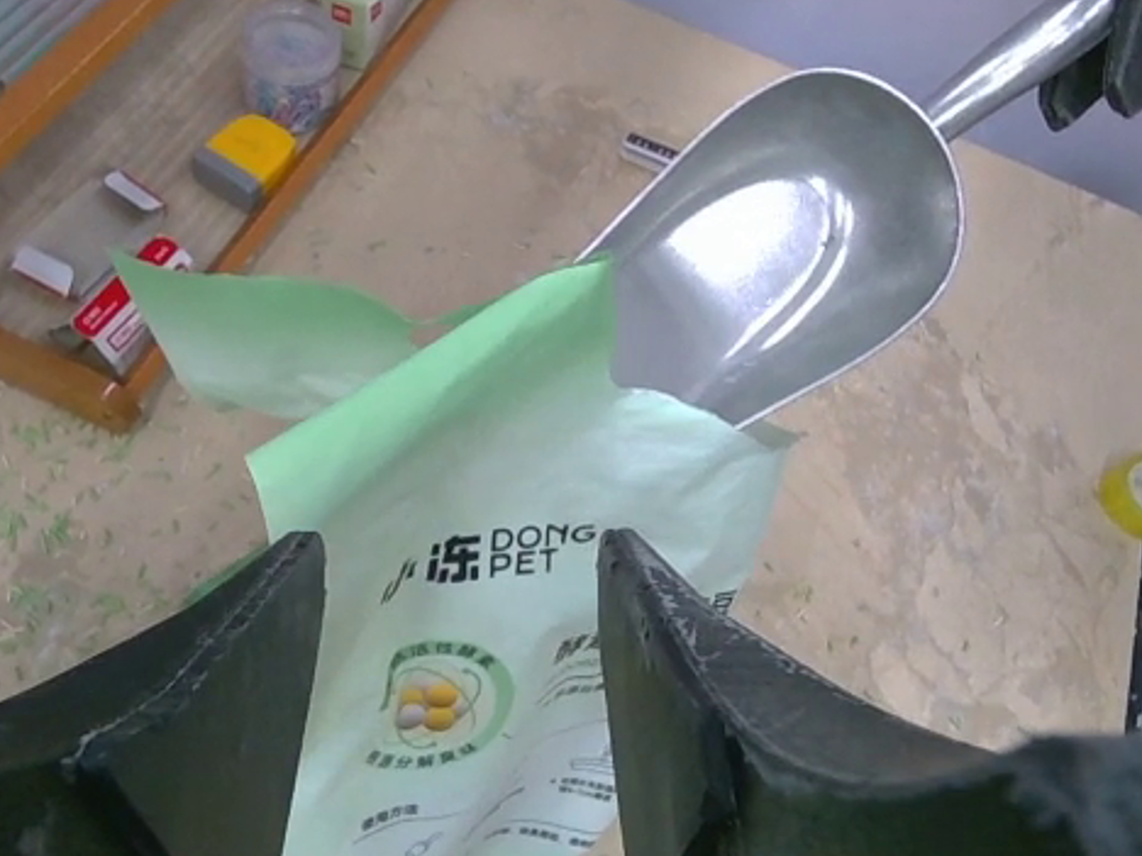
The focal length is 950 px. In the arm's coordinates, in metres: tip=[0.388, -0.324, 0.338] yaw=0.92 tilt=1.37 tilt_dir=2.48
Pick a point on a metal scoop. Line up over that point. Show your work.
Metal scoop: pixel (796, 237)
Going straight down, the gripper lands at: (431, 732)
Error right in the picture ≈ 0.101 m
Error up in the picture ≈ 0.133 m
Picture right, in the arm's axes = (cos(yaw), sin(yaw)) = (cos(0.92), sin(0.92)) = (0.606, 0.796)
Picture up, in the arm's axes = (-sin(yaw), cos(yaw)) = (-0.796, 0.606)
Move = error right × picture right + error up × picture up = 0.101 × (0.606, 0.796) + 0.133 × (-0.796, 0.606) = (-0.045, 0.161) m
Goal = tip + move = (0.388, -0.324) + (-0.045, 0.161) = (0.343, -0.163) m
Length of the move = √((-0.045)² + 0.161²) = 0.167 m
Lined up before moving (within 0.02 m)? 0.167 ≥ 0.02, so no
